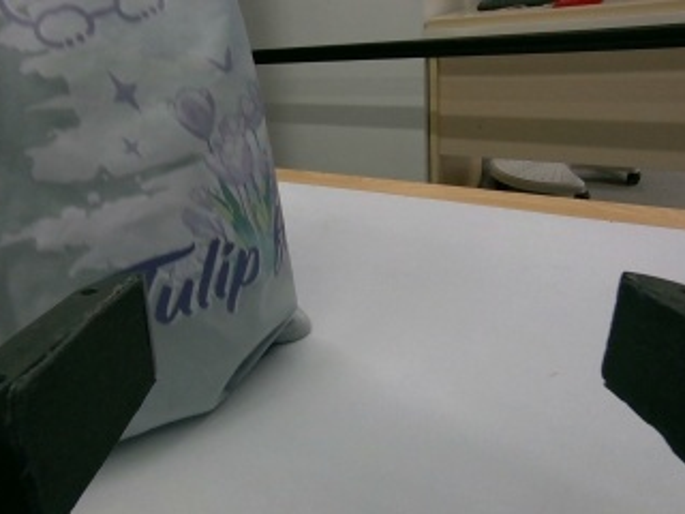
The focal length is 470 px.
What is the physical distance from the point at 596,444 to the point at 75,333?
23.8 centimetres

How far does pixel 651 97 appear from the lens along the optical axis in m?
1.200

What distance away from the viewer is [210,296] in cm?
22.8

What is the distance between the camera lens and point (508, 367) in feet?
0.897

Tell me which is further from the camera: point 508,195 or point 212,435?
point 508,195

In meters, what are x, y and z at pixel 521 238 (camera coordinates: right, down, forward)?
(0.155, -0.016, 0.406)

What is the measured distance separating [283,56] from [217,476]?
133.5cm

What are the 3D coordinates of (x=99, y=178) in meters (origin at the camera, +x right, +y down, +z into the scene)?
(-0.104, -0.033, 0.196)

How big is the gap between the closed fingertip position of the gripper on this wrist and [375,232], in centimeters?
33.6

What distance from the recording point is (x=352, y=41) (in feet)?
5.056

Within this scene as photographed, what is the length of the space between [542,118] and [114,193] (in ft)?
4.656

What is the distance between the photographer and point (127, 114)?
7.86 inches

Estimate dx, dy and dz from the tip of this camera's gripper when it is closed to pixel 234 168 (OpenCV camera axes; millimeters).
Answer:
(-60, -50, 114)

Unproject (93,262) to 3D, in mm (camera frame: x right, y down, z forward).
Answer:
(-108, 2, 198)

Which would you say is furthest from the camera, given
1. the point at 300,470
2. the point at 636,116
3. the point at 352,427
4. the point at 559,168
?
the point at 559,168

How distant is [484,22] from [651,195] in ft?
3.210

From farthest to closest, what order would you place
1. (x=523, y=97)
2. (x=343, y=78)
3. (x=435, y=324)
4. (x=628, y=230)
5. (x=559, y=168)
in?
(x=559, y=168)
(x=343, y=78)
(x=523, y=97)
(x=628, y=230)
(x=435, y=324)

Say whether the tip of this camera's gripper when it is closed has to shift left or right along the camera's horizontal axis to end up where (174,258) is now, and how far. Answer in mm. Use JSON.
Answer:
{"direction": "left", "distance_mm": 84}

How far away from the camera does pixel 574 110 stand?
131.8cm

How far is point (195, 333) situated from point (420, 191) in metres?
0.406

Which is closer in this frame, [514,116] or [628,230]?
[628,230]

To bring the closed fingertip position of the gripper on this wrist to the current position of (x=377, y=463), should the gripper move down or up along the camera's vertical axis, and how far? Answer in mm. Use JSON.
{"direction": "down", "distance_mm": 93}

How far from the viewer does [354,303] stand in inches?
13.65

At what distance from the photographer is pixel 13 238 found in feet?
0.622

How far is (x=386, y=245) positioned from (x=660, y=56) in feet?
3.788

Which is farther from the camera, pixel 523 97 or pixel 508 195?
pixel 523 97

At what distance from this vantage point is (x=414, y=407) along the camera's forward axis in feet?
0.829
